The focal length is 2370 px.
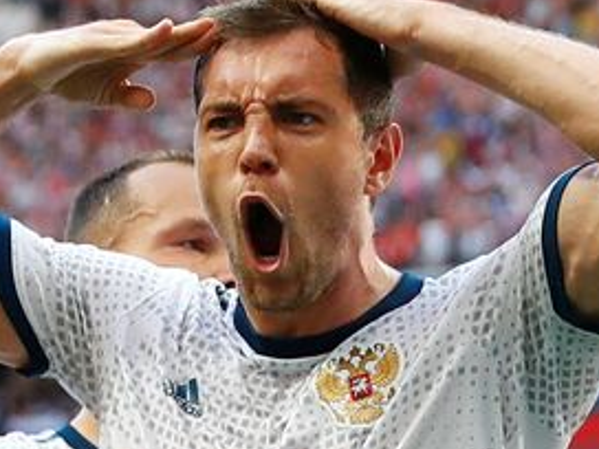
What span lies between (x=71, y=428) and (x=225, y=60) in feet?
3.21

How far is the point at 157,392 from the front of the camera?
3.79m

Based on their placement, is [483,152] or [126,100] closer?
[126,100]

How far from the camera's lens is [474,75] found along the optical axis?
357cm

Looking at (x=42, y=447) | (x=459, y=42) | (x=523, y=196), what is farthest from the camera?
(x=523, y=196)

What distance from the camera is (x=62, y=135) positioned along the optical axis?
104 feet

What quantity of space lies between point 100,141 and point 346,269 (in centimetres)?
2790

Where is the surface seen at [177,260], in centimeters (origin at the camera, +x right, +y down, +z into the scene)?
(-25, 7, 477)

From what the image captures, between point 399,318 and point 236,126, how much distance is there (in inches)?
15.7

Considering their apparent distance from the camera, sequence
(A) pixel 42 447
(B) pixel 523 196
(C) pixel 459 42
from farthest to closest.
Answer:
(B) pixel 523 196
(A) pixel 42 447
(C) pixel 459 42

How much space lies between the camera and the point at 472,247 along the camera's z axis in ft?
86.6

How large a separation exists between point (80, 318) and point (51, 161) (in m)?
27.6

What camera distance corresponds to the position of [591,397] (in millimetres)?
3666

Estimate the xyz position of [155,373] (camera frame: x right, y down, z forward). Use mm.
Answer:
(-233, 240, 3818)

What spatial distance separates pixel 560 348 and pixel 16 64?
962 mm

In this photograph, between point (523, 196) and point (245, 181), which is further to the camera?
point (523, 196)

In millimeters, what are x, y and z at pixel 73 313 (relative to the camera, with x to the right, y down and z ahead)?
(-376, 149, 3939)

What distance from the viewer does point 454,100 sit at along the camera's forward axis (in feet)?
97.0

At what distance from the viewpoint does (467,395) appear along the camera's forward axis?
11.8 feet

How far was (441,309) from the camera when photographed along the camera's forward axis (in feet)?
12.1

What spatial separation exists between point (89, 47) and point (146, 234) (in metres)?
1.22

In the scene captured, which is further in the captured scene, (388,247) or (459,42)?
(388,247)

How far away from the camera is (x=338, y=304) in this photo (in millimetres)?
3748
